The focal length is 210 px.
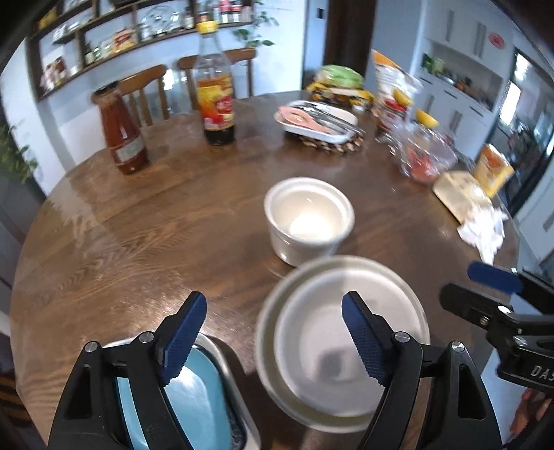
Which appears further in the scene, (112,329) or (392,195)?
(392,195)

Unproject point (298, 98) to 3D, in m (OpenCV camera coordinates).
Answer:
(0.073, -0.432, 0.563)

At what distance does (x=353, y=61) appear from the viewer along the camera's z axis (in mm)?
2187

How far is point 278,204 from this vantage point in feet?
0.713

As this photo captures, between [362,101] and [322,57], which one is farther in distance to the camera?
[322,57]

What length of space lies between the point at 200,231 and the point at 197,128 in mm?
312

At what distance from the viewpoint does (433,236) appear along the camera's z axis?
10.30 inches

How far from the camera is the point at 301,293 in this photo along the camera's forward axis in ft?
0.507

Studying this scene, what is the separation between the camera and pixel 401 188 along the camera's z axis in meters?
0.322

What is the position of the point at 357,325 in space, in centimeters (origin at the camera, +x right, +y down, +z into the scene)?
(4.0, 4.3, 9.3)

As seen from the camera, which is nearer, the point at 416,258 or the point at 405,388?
the point at 405,388

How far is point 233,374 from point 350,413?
108 millimetres

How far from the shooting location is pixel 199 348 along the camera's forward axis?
6.17 inches

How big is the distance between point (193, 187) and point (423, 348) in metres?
0.330

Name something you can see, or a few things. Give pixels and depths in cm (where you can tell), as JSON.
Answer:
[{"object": "wide white bowl", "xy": [346, 342]}, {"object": "round wooden table", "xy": [138, 242], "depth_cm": 24.4}, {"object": "slightly wider pale dish", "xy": [266, 332], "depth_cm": 14.2}, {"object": "small white ramekin", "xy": [307, 221], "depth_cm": 25.3}, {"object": "blue bowl", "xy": [197, 401], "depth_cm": 13.9}]

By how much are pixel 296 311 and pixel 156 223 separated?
8.85 inches

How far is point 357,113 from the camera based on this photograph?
1.713 ft

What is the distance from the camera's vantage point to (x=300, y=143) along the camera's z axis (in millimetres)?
385
